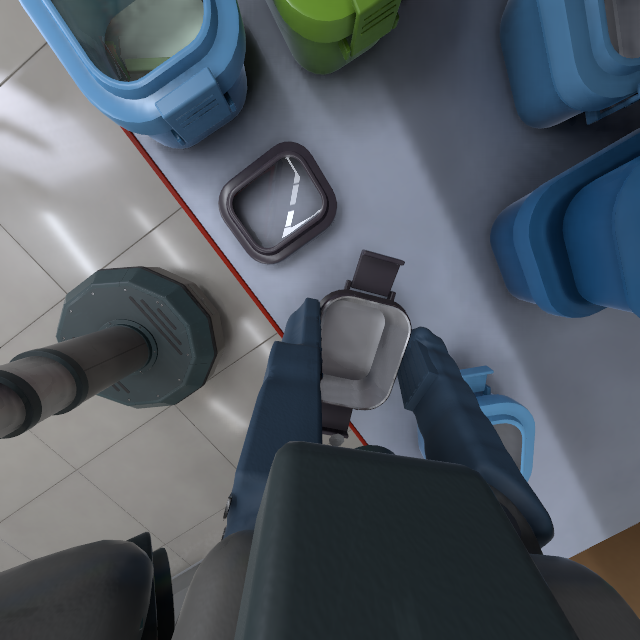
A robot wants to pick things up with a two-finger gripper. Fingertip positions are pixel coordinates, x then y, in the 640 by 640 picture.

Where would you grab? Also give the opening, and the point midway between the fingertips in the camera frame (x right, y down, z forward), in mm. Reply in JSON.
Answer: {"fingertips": [[232, 242], [328, 173]], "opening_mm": 90, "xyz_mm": [-31, -85, 173]}

